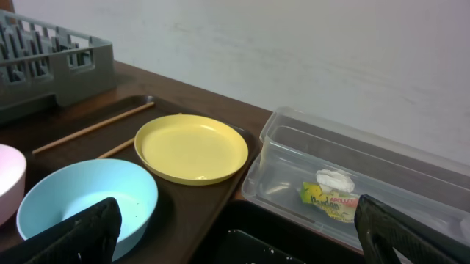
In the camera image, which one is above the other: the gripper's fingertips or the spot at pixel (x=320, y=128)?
The spot at pixel (x=320, y=128).
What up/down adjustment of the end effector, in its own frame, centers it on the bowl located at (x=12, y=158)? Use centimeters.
6.5 down
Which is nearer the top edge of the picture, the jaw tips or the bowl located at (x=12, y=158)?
The bowl located at (x=12, y=158).
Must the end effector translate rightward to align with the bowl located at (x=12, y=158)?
No.
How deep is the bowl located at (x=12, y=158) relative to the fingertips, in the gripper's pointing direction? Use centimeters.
15.2
